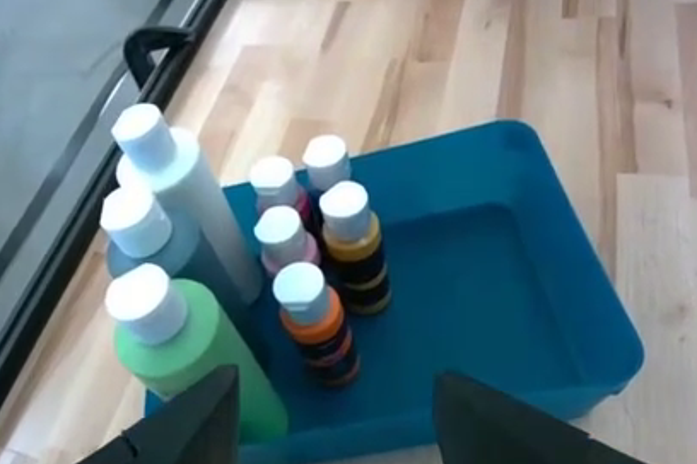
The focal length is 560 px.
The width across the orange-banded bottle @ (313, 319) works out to 3 cm.
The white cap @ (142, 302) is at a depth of 22 cm.
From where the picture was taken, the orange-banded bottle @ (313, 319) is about 29 cm away.
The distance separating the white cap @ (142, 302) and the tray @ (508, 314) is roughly 24 cm.
